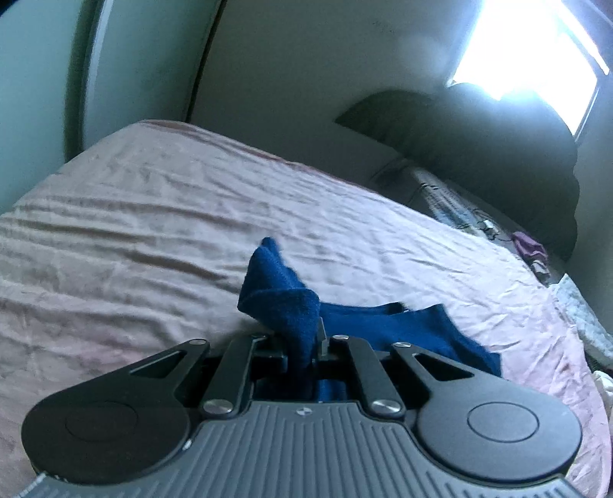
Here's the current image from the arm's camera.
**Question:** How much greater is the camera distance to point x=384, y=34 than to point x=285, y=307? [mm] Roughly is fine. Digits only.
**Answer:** 904

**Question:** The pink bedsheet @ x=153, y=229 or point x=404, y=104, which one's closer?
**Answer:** pink bedsheet @ x=153, y=229

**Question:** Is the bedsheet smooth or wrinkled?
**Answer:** wrinkled

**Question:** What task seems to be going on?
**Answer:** The gripper seems to be handling a dark blue cloth on a bed, perhaps to lift or fold it.

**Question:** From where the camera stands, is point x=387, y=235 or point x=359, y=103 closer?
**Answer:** point x=387, y=235

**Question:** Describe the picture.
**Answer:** A black gripper is at a dark blue cloth on a bed with a pale, wrinkled sheet, with other items and a bright window in the background.

